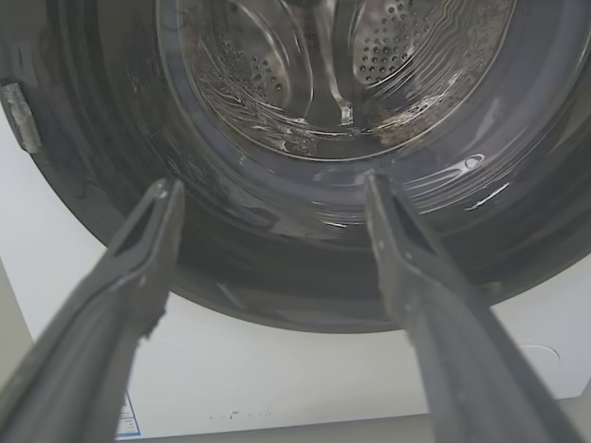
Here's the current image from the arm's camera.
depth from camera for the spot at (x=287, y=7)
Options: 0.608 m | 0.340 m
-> 0.340 m
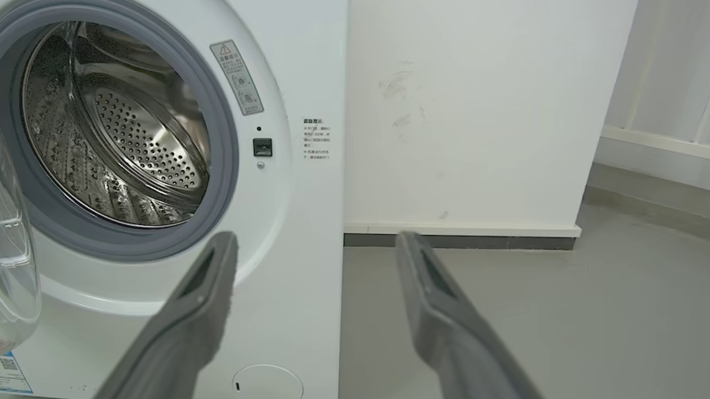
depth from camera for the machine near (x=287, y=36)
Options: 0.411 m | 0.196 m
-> 0.411 m
